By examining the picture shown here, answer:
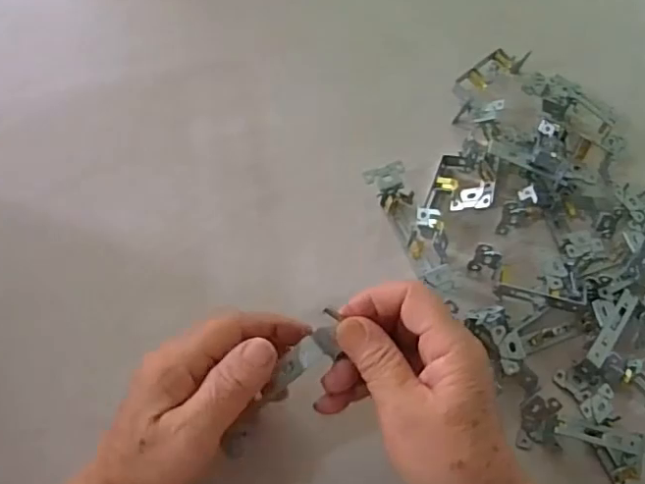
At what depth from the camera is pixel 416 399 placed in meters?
0.29

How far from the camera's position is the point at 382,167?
1.473 feet

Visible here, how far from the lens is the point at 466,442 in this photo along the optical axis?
280 mm

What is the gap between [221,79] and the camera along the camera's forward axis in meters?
0.51

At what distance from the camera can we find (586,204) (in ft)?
1.54

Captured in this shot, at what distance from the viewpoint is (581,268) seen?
44.0cm

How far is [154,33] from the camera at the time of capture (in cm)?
53.6

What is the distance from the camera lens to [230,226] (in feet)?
1.44

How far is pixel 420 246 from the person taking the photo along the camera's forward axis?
17.21 inches
